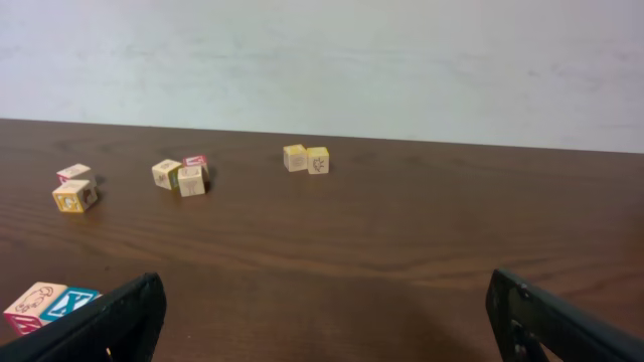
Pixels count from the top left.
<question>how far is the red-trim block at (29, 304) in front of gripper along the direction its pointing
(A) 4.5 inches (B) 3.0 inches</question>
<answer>(A) 4.5 inches</answer>
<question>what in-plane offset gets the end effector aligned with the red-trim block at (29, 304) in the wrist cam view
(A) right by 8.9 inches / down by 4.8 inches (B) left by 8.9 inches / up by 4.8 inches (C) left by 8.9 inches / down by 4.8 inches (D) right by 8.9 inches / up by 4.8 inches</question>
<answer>(C) left by 8.9 inches / down by 4.8 inches</answer>
